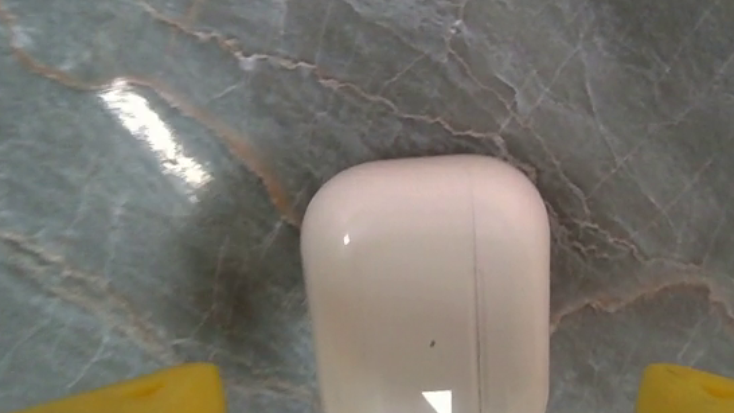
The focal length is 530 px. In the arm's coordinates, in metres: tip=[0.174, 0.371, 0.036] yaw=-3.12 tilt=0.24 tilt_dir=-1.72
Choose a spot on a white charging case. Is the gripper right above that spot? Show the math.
White charging case: pixel (425, 250)
Spot straight below the gripper: (430, 380)
Offset right in the image ≈ 0.000 m
Offset up in the image ≈ 0.025 m
Image right, in the arm's axes = (cos(yaw), sin(yaw)) = (cos(-3.12), sin(-3.12)) = (-1.000, -0.022)
Image up, in the arm's axes = (-sin(yaw), cos(yaw)) = (0.022, -1.000)
Move = offset right × image right + offset up × image up = 0.000 × (-1.000, -0.022) + 0.025 × (0.022, -1.000) = (0.001, -0.025) m
Target = tip + move = (0.174, 0.371) + (0.001, -0.025) = (0.175, 0.346) m
Length of the move = √(0.001² + (-0.025)²) = 0.025 m
Lined up (within 0.02 m)? 0.025 ≥ 0.02, so no
